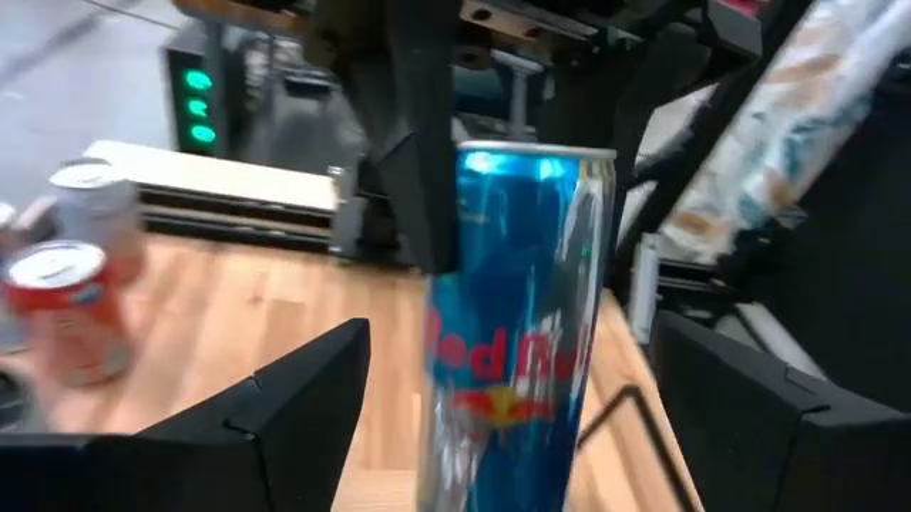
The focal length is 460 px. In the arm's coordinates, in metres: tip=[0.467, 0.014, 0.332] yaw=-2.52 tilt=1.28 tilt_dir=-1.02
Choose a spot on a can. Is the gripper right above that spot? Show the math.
Can: pixel (59, 275)
Spot straight below the gripper: (491, 361)
Gap right in the image: about -0.270 m
Gap up in the image: about 0.188 m
Image right, in the arm's axes = (cos(yaw), sin(yaw)) = (cos(-2.52), sin(-2.52)) = (-0.813, -0.582)
Image up, in the arm's axes = (-sin(yaw), cos(yaw)) = (0.582, -0.813)
Move = gap right * image right + gap up * image up = -0.270 * (-0.813, -0.582) + 0.188 * (0.582, -0.813) = (0.329, 0.004) m
New position = tip + move = (0.467, 0.014) + (0.329, 0.004) = (0.796, 0.018) m
Length of the move = sqrt(0.329^2 + 0.004^2) = 0.329 m
Lined up (within 0.02 m)? 0.329 >= 0.02, so no
